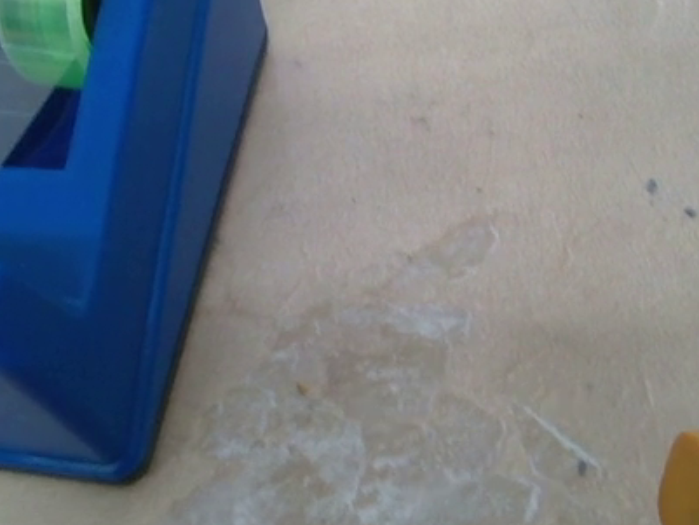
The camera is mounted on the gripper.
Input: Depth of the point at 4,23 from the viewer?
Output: around 13.9 cm
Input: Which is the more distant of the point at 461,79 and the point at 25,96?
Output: the point at 461,79
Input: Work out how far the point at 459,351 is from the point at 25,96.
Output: around 11.5 cm
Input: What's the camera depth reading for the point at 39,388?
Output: around 12.1 cm
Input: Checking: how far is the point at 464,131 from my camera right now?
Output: around 20.5 cm
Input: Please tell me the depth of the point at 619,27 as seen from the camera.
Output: around 22.5 cm
